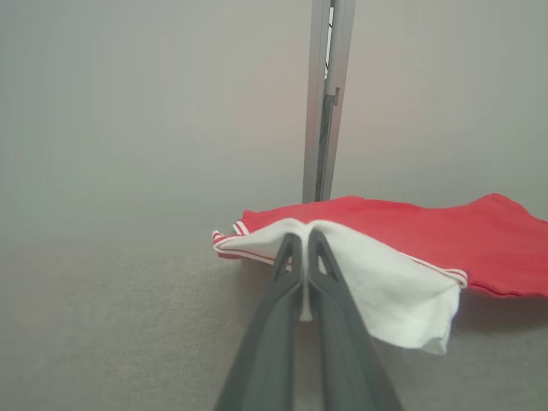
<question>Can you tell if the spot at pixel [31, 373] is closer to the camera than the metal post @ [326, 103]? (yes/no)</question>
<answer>yes</answer>
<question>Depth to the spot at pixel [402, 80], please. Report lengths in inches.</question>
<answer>21.6 inches</answer>
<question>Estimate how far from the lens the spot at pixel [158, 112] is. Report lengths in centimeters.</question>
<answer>56.1 centimeters</answer>
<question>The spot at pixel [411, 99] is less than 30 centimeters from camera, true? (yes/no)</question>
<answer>no</answer>
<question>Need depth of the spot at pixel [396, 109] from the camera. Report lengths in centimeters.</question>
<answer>57.8 centimeters</answer>
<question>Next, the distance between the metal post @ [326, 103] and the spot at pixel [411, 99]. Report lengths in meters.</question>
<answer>0.183 meters</answer>
